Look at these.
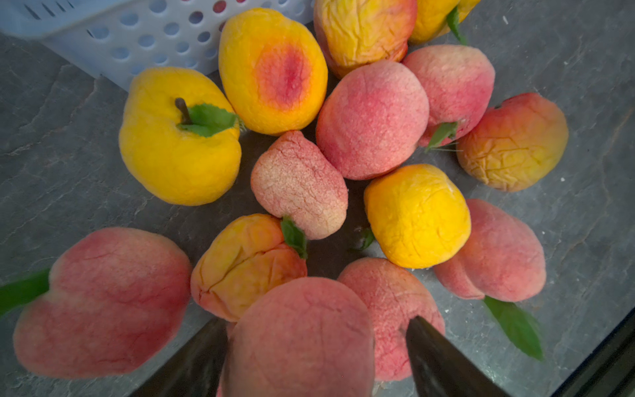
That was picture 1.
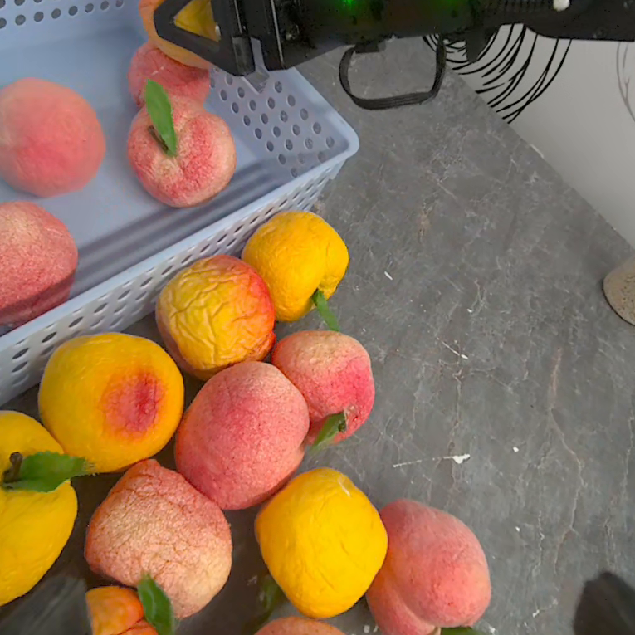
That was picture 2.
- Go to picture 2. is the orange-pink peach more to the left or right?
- Left
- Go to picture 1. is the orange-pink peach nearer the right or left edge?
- Right
